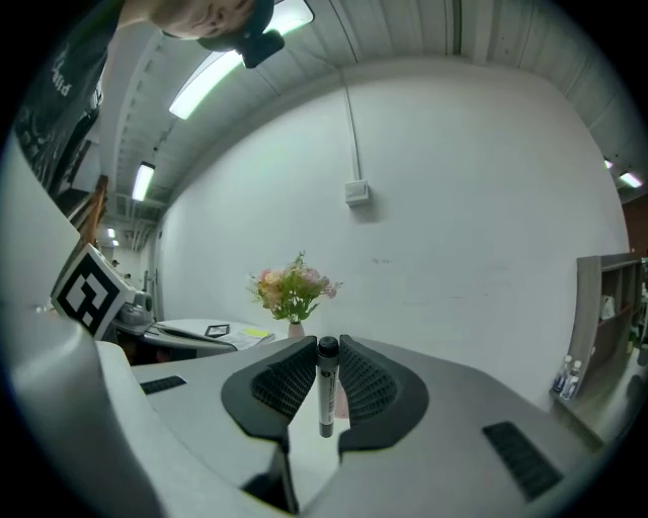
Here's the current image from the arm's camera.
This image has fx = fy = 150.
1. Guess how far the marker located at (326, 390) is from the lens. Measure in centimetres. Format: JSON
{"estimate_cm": 10.2}
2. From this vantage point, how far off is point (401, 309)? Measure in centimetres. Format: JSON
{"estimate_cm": 49.2}
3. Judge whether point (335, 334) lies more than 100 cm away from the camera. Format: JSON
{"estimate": false}
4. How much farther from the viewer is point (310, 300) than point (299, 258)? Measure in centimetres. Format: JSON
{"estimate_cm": 7.8}
